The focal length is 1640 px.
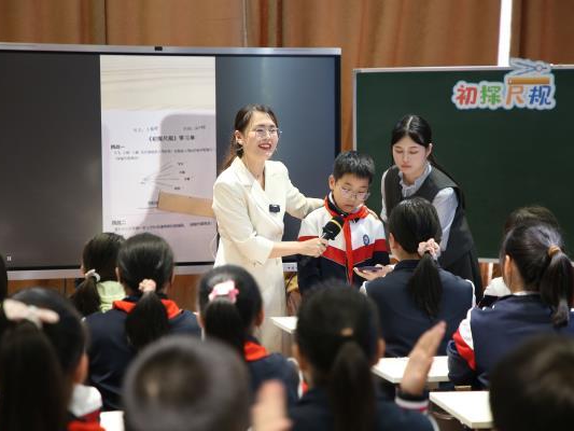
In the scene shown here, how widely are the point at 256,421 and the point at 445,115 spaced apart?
7038mm

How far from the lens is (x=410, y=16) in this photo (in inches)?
419

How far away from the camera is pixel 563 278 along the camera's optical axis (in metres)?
5.08

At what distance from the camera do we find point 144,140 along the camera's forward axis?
351 inches

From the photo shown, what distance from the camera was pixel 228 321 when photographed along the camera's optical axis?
14.4 ft

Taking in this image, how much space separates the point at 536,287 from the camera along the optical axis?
5227 mm

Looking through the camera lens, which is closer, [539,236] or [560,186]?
[539,236]

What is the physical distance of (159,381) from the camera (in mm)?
2386

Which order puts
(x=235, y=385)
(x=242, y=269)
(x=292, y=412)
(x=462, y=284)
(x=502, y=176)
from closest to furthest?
(x=235, y=385) < (x=292, y=412) < (x=242, y=269) < (x=462, y=284) < (x=502, y=176)

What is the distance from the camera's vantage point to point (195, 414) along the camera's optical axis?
2.29m

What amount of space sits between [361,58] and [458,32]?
2.16 ft

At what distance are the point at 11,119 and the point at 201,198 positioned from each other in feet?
3.96

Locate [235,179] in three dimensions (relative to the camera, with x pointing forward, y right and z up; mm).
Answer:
(7714, -243, 169)

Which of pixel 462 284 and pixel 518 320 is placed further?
pixel 462 284

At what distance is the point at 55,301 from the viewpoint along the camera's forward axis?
12.9 feet

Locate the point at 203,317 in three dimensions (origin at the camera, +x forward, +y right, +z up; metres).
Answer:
(4.45, -0.23, -0.28)

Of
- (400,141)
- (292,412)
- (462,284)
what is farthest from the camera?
(400,141)

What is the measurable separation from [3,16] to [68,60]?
1.26 metres

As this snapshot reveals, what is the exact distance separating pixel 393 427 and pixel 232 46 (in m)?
7.07

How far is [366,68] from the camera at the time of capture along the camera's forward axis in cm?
1015

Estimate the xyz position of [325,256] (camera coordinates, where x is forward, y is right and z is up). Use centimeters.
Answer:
(773, 18, -20)

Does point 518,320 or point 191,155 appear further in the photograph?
point 191,155

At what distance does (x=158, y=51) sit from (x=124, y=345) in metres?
3.82
